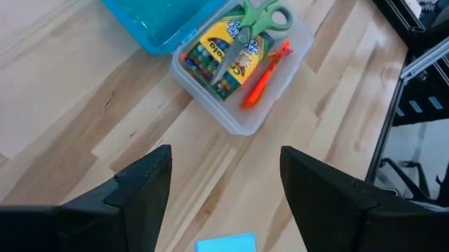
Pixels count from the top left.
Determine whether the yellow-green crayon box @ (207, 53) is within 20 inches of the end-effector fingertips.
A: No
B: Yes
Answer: B
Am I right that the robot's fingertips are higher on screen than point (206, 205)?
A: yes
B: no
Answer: A
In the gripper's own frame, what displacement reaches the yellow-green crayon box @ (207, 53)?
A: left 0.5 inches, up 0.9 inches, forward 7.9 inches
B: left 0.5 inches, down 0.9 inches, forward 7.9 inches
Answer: A
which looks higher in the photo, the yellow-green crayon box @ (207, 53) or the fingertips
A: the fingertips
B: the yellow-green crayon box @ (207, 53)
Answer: B
